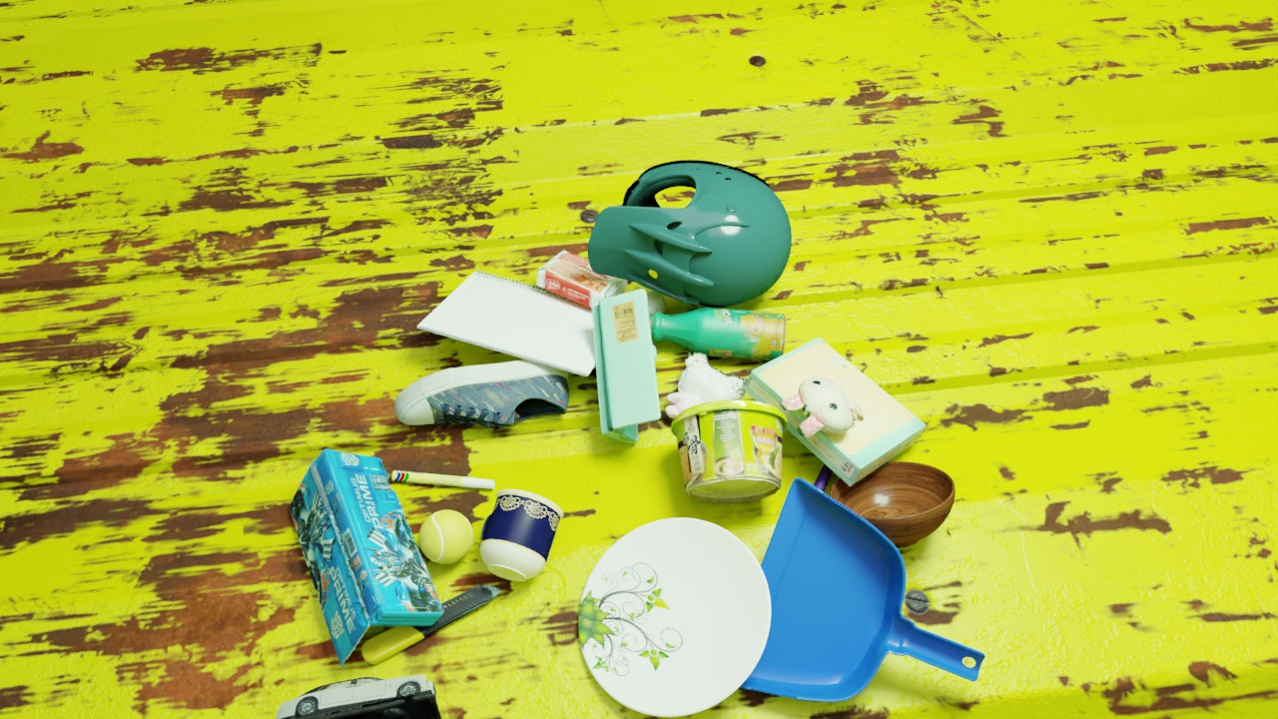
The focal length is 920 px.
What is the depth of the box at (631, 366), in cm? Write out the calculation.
Edges: (622, 294), (631, 442)
Actual span ≈ 19.5 cm
Span in the image = √((631 - 622)² + (442 - 294)²) = 148 px
Depth = focal length × actual span / span in the image = 920 × 19.5 / 148 = 121.2 cm
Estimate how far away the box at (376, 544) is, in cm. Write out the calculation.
Edges: (324, 449), (394, 627)
Actual span ≈ 23.1 cm
Span in the image = √((394 - 324)² + (627 - 449)²) = 191 px
Depth = focal length × actual span / span in the image = 920 × 23.1 / 191 = 111.3 cm
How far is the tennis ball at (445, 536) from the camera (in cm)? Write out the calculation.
Edges: (418, 537), (473, 537)
Actual span ≈ 6.8 cm
Span in the image = 473 - 418 = 55 px
Depth = focal length × actual span / span in the image = 920 × 6.8 / 55 = 113.7 cm
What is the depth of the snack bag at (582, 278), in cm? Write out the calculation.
Edges: (549, 260), (623, 292)
Actual span ≈ 11.8 cm
Span in the image = √((623 - 549)² + (292 - 260)²) = 81 px
Depth = focal length × actual span / span in the image = 920 × 11.8 / 81 = 134.0 cm
